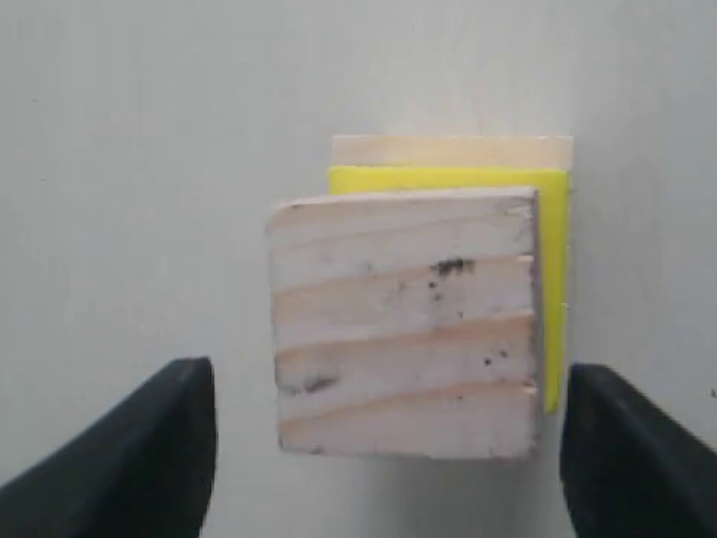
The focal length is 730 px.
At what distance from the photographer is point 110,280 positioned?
366mm

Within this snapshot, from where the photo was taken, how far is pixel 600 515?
103mm

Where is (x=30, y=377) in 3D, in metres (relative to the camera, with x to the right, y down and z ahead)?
(-0.166, 0.055, 0.385)

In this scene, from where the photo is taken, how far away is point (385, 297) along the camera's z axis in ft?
0.449

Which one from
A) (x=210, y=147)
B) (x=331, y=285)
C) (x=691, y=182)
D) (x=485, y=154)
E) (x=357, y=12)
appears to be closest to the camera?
(x=331, y=285)

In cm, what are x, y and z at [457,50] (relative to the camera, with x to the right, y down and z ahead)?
(4.3, -9.4, 30.8)

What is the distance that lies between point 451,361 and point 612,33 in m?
0.211

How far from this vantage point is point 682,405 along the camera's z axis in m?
0.304

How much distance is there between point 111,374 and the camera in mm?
373

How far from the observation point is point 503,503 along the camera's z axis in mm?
330

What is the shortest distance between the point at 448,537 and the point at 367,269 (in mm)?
238

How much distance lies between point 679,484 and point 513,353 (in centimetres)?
5.1

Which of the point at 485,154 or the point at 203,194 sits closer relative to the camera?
the point at 485,154

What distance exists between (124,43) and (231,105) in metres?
0.061

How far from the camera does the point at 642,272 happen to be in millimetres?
301

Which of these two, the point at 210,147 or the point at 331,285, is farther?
the point at 210,147

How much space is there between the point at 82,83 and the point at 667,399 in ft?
0.998

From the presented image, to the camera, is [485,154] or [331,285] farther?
[485,154]

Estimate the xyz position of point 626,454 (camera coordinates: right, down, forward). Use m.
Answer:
(0.034, 0.023, 0.093)

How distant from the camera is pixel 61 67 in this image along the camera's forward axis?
357mm

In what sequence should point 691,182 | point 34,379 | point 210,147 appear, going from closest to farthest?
point 691,182
point 210,147
point 34,379

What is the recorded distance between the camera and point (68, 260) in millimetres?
370

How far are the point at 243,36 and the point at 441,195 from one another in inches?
9.11
